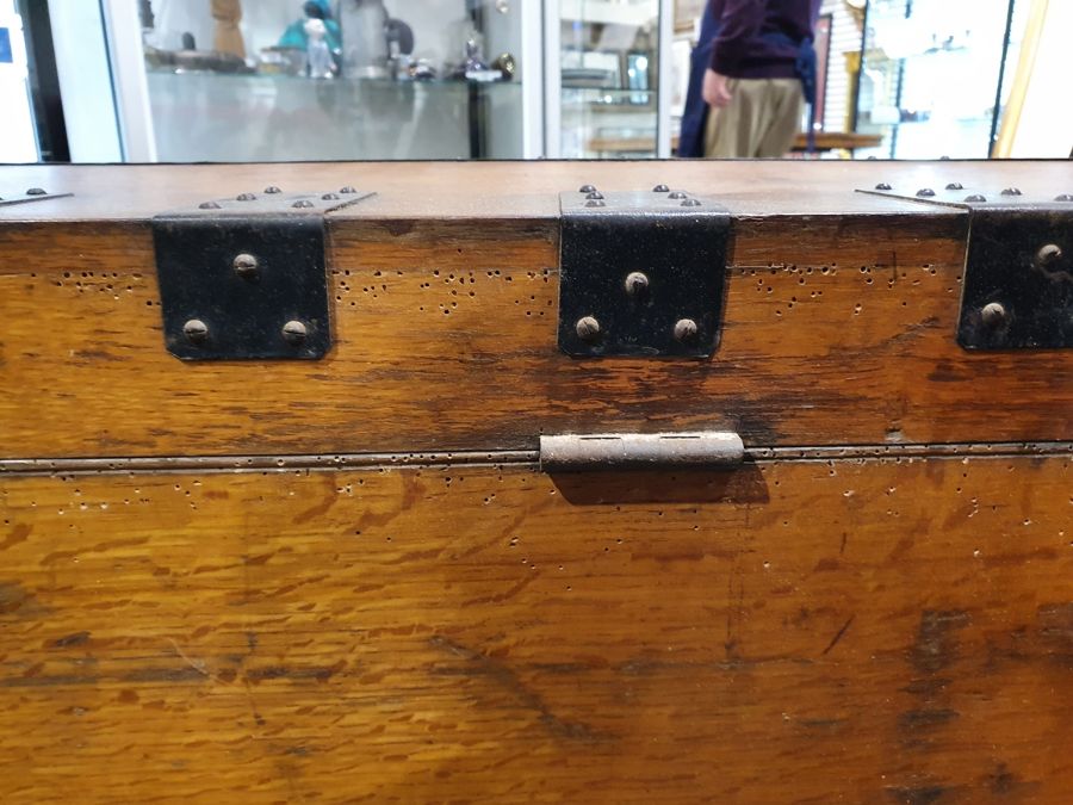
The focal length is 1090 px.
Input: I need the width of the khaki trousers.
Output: approximately 0.38 metres
